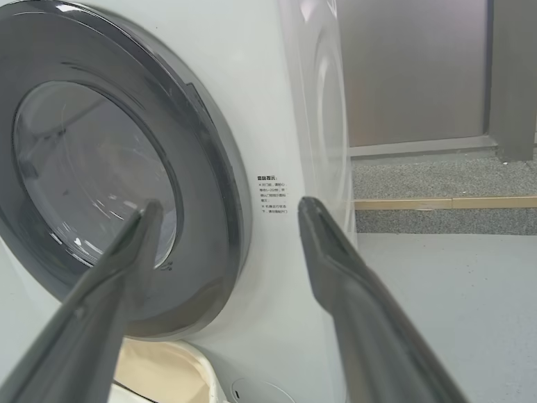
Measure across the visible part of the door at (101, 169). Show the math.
Real size ≈ 46.7 cm
Endpoints: (11, 3), (189, 329)
Apparent size = √((189 − 11)² + (329 − 3)²) = 371 px
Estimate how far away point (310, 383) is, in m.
0.476
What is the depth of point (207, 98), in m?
0.370
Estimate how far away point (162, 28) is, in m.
0.370
